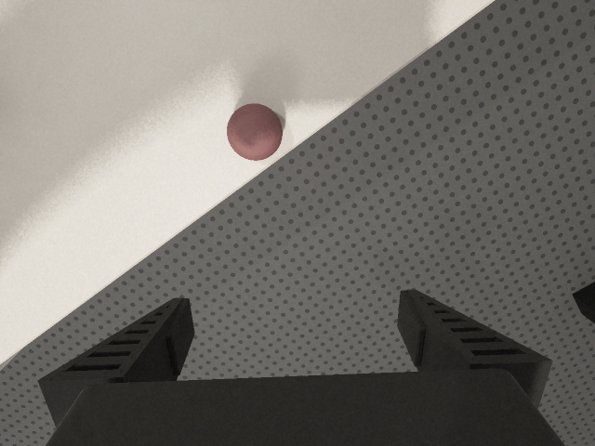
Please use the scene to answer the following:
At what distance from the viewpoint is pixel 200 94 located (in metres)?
0.26

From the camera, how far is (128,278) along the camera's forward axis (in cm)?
114.5

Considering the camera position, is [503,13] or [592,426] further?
[592,426]

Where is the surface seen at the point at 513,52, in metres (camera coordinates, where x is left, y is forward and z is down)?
(-0.574, 0.949, -0.453)

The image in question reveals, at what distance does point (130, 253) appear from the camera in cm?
30.8

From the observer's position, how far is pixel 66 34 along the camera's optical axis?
247 mm

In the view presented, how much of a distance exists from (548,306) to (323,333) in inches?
31.33

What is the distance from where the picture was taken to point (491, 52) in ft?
3.11

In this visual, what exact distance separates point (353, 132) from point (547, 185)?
0.62 m

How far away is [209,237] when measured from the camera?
3.626ft

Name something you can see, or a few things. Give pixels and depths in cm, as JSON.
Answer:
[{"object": "ball", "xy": [254, 132], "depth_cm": 23.7}]

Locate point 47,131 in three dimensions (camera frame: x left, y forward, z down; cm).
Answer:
(18.9, 27.0, -6.9)

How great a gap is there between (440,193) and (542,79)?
40.0cm

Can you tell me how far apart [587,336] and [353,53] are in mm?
1556

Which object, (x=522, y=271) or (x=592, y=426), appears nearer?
(x=522, y=271)

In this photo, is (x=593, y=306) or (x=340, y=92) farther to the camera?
(x=593, y=306)

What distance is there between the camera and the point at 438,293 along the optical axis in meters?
1.21

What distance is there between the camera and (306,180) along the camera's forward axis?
1053mm
